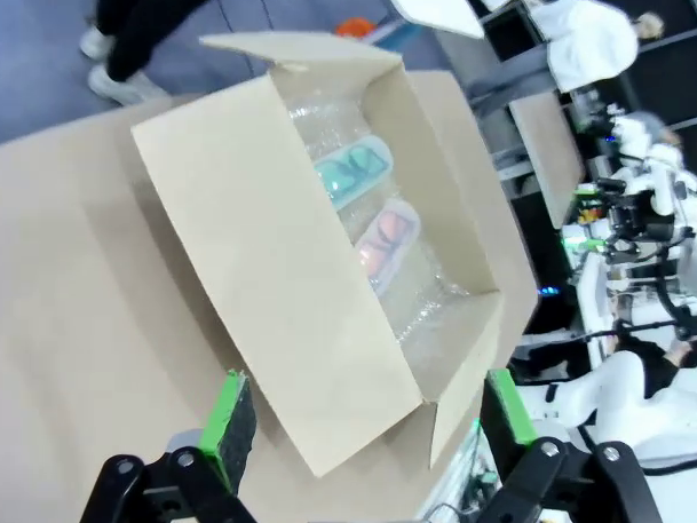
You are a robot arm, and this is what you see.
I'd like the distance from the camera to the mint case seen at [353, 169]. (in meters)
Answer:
0.495
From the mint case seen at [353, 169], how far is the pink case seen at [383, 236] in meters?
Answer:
0.101
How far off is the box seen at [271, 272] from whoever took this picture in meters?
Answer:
0.332
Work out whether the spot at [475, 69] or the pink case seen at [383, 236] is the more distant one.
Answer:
spot at [475, 69]
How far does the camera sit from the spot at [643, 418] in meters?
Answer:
0.684
